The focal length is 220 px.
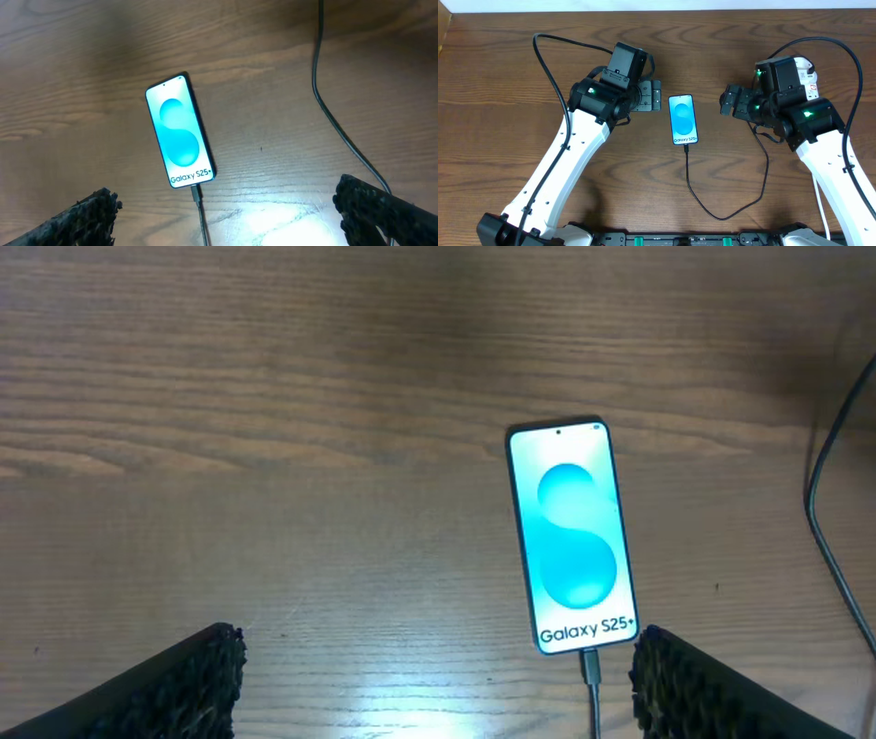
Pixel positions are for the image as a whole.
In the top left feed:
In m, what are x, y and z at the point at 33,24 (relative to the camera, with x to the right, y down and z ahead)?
(-0.362, -0.191, 0.434)

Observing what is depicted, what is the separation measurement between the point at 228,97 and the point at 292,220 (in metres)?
0.18

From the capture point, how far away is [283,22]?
0.28m

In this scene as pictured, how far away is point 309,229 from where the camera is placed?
278mm

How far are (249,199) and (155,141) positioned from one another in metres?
0.17

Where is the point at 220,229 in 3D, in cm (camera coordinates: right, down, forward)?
(0.4, 15.5, 31.6)

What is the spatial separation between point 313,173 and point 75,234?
0.26 m

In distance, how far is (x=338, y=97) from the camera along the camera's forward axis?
0.26 meters

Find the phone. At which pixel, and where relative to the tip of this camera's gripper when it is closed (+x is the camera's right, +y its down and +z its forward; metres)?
(179, 129), offset (-0.054, -0.023, 0.229)

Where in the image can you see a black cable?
[342, 133]

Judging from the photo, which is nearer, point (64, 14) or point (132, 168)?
point (132, 168)

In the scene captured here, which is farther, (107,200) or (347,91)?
(347,91)

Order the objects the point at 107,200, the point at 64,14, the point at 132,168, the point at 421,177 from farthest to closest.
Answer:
the point at 64,14
the point at 132,168
the point at 421,177
the point at 107,200

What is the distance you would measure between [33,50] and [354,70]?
0.56m

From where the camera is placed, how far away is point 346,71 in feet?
0.86

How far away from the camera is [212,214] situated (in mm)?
319

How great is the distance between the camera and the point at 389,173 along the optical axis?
24.9 cm

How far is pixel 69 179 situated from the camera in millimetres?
411

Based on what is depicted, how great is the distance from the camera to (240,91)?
303 mm
